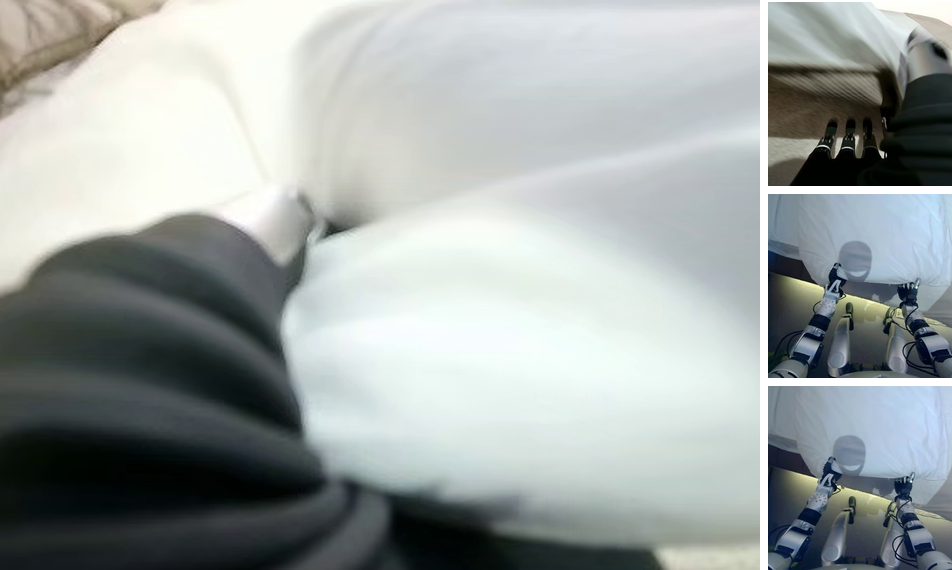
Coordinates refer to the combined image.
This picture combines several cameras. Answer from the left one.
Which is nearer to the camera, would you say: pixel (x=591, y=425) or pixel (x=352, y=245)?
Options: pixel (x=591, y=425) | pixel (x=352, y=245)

pixel (x=591, y=425)

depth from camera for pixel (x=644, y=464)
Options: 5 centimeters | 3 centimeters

5 centimeters

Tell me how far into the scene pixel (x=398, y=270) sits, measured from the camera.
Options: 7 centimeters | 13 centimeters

7 centimeters

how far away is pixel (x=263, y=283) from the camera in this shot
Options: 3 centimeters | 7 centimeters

7 centimeters

